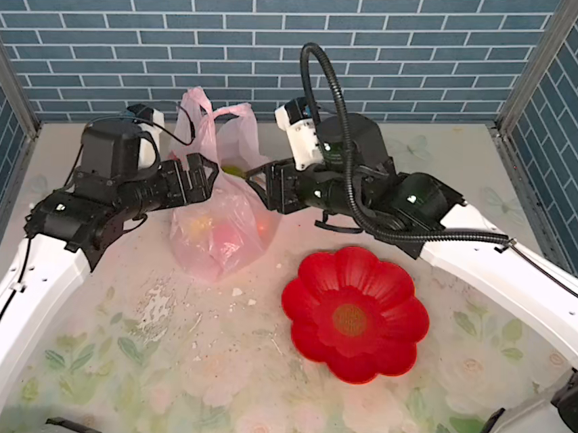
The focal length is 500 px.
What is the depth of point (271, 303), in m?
0.943
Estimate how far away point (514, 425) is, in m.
0.603
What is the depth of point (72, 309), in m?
0.918
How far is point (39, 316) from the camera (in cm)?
47.2
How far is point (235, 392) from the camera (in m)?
0.837
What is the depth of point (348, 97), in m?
1.210
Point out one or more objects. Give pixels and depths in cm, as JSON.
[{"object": "red flower-shaped plate", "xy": [358, 314], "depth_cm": 92.3}]
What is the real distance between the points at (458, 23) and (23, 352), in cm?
100.3
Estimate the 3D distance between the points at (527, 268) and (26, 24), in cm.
101.8
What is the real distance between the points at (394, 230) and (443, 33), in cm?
70.8
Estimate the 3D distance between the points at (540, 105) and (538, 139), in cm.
7.9
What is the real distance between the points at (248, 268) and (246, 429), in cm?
28.8
